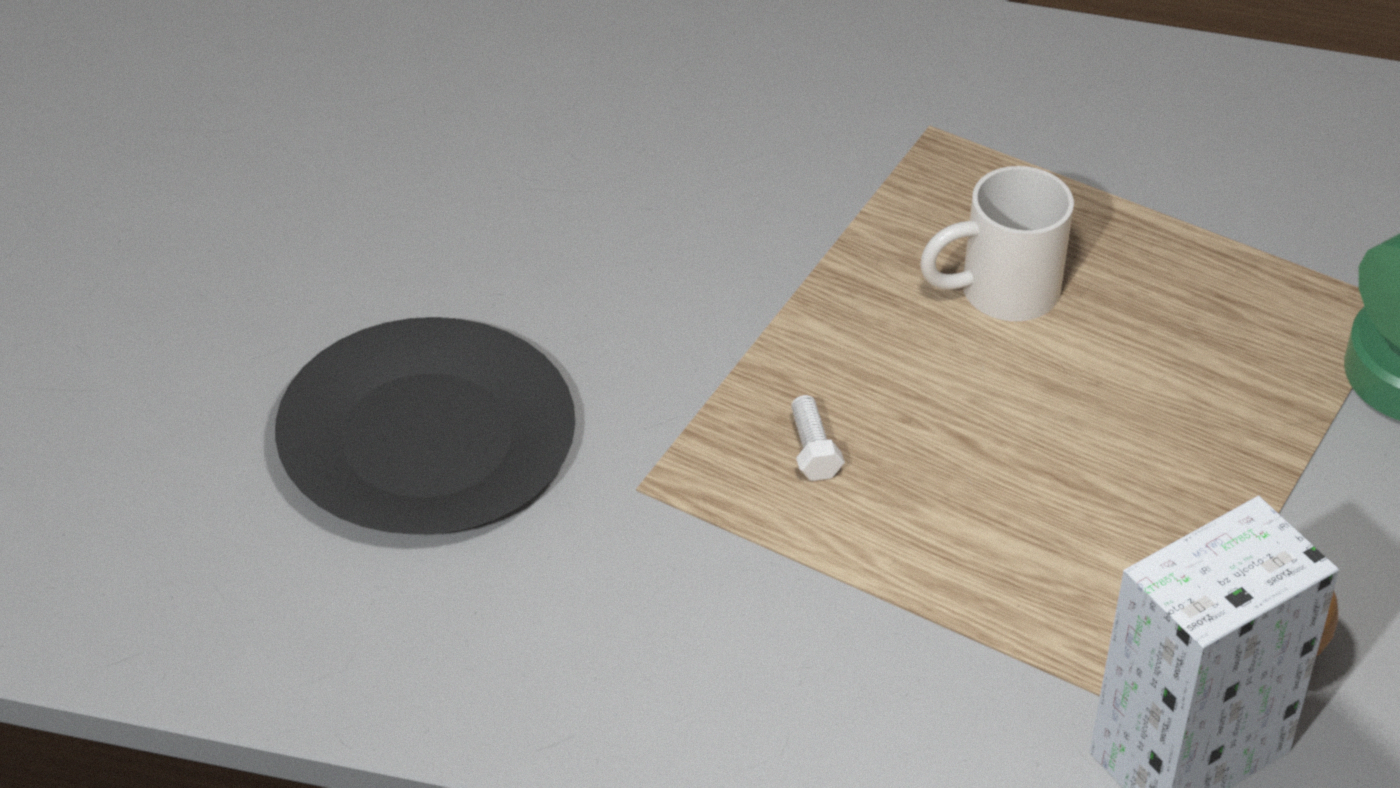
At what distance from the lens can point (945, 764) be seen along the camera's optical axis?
5.339ft

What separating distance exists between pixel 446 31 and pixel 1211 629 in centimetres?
84.3

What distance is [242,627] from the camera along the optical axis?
5.543 feet

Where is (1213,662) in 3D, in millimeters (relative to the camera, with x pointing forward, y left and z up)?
(1500, -271, -142)

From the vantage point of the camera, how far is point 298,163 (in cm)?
197.9

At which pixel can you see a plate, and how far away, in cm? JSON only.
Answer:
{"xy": [425, 425], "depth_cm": 180.1}

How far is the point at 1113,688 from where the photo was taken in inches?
62.19

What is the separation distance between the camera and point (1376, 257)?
176.9 centimetres

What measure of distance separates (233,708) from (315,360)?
271 mm

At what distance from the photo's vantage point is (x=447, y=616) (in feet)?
5.57

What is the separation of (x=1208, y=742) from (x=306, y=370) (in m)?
0.62

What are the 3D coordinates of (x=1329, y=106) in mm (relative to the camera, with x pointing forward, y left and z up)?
(2039, -452, 207)

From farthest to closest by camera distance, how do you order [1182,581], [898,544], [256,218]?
[256,218] → [898,544] → [1182,581]

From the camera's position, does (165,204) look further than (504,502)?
Yes

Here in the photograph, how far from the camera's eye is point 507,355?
6.016 feet

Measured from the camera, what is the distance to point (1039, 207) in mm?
1883

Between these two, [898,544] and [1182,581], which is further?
[898,544]

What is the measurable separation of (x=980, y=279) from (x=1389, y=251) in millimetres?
266

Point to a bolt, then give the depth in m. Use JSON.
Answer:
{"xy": [815, 442], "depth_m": 1.764}
